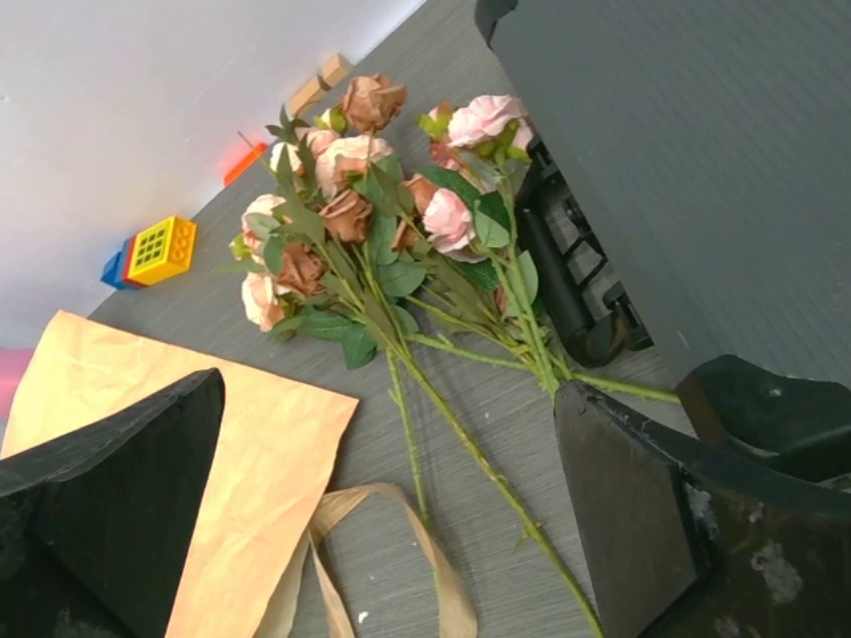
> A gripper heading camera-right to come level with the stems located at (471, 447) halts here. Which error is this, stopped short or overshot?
stopped short
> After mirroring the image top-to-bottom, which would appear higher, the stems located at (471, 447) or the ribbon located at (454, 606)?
the ribbon
